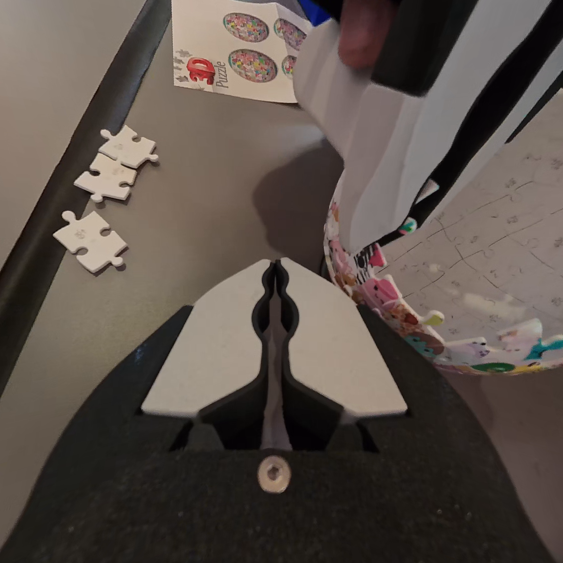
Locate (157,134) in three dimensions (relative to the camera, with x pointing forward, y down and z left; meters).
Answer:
(0.196, -0.105, 0.089)

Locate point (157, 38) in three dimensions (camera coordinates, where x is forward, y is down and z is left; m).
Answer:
(0.233, -0.206, 0.106)

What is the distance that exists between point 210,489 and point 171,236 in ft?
0.487

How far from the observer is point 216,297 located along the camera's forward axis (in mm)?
99

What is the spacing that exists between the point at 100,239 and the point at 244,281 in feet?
0.331

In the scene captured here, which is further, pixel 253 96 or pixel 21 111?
pixel 253 96

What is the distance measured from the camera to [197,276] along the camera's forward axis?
0.164 m

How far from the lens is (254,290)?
0.338 ft

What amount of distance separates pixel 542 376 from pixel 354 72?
25.9cm

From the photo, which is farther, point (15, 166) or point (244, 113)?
point (244, 113)

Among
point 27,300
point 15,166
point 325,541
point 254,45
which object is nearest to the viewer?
point 325,541

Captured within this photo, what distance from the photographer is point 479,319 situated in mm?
163

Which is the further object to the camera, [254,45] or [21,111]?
[254,45]

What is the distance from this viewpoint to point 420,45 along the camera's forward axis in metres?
0.054

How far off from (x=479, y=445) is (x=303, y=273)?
7.4 cm

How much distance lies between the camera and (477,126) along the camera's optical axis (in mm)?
84

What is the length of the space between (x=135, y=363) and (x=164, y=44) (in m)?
0.280

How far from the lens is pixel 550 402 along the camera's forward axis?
0.205m

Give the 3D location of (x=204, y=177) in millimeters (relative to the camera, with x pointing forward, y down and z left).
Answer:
(193, -73, 55)

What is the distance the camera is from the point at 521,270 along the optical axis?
0.151m

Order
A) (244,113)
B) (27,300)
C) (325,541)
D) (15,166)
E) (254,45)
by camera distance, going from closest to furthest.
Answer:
(325,541)
(27,300)
(15,166)
(244,113)
(254,45)

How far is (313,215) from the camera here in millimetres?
209

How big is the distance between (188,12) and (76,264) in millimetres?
269
